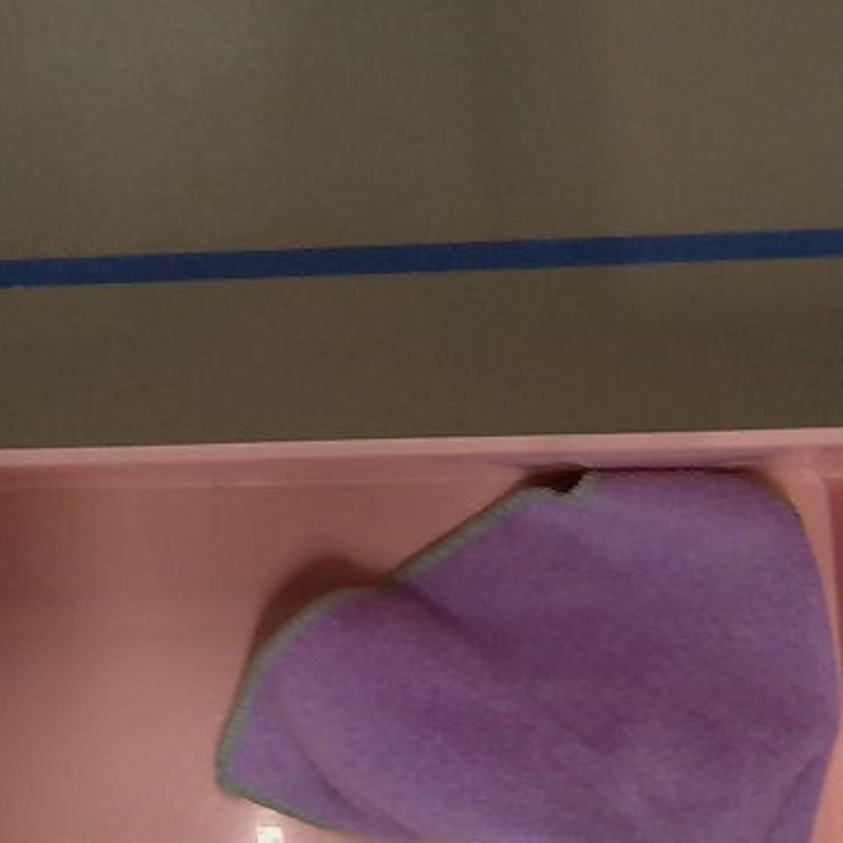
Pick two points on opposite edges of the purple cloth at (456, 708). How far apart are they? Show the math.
True size ≈ 20.2 cm
Edges: (238, 708), (837, 708)
Size in pixels = 837 - 238 = 599 px
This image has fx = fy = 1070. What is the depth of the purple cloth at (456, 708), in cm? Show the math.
Depth = focal length · true size / size in pixels = 1070 · 20.2 / 599 = 36.1 cm
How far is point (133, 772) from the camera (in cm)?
37.5
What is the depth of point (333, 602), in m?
0.36
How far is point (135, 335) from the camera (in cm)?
38.8
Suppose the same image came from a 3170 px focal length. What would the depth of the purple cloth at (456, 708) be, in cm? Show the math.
Depth = focal length · true size / size in pixels = 3170 · 20.2 / 599 = 106.9 cm
